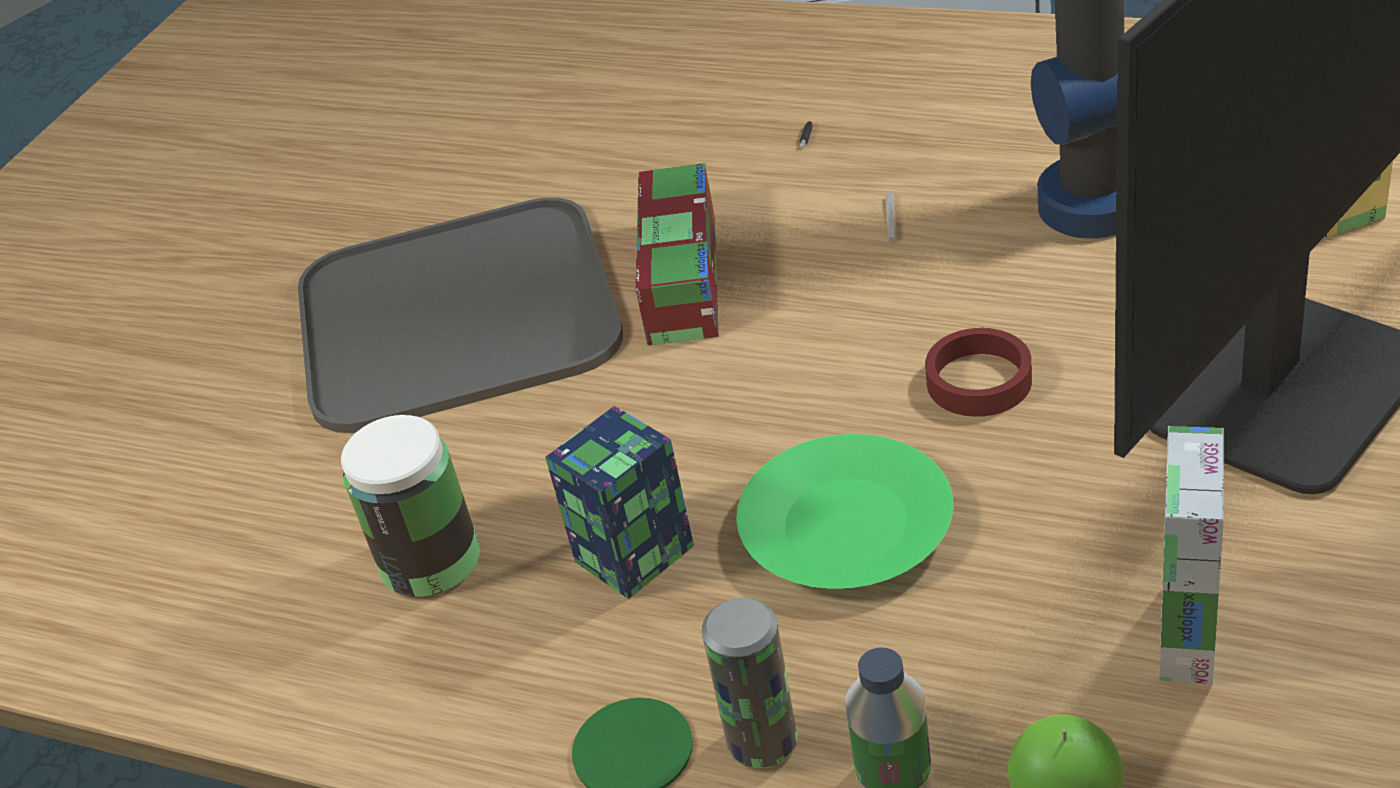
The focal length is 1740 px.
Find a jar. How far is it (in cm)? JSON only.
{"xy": [410, 505], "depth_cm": 138.2}
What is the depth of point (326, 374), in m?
1.700
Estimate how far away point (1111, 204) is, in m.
1.665
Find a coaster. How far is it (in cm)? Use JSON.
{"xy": [632, 745], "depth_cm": 130.1}
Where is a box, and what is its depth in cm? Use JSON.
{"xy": [676, 255], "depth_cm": 164.9}
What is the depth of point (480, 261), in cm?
180.5
